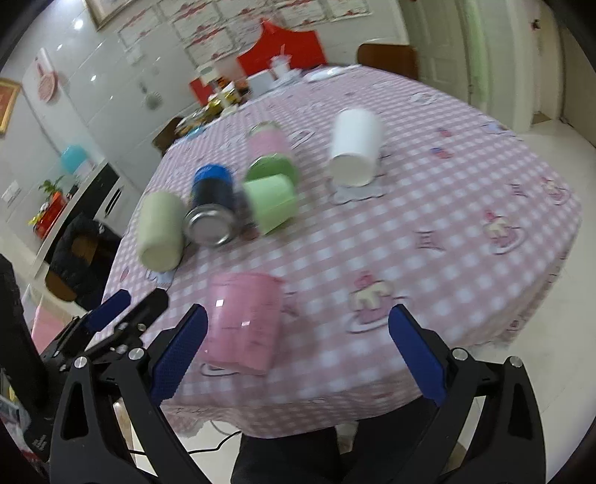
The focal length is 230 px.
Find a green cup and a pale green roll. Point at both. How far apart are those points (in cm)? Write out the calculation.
Green cup: at (270, 195), depth: about 22.5 cm
Pale green roll: at (160, 236), depth: about 24.7 cm
Gap across the image: about 14.7 cm
Depth gap = 24.7 - 22.5 = 2.2 cm
Straight-line distance = sqrt(gap across the image^2 + depth gap^2) = sqrt(14.7^2 + 2.2^2) = 14.9 cm
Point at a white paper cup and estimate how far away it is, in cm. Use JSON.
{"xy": [357, 140], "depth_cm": 22.8}
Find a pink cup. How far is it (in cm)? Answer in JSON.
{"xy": [245, 303], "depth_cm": 14.8}
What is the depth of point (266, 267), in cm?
23.4
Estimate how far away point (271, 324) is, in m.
0.15
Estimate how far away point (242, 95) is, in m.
0.90
